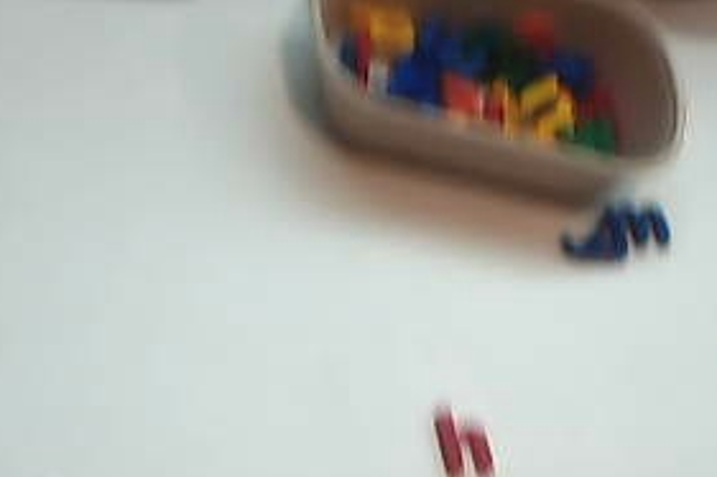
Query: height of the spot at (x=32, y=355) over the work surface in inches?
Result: 0.0 in
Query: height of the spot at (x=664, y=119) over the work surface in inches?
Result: 1.5 in
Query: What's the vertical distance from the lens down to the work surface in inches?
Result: 16.6 in
